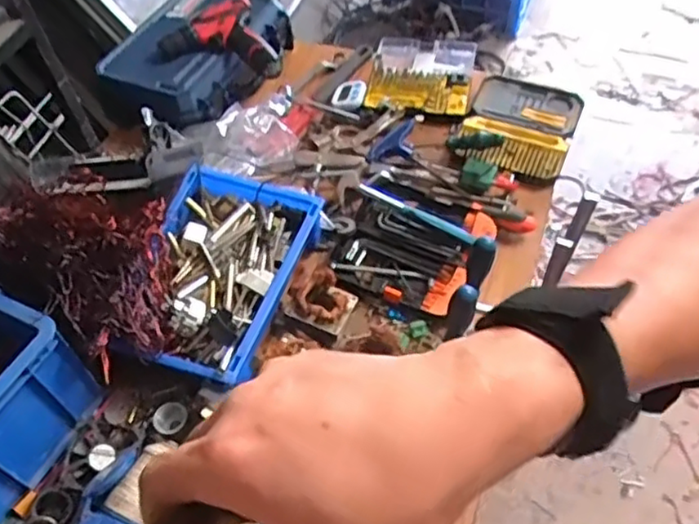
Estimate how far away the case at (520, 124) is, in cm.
113.3
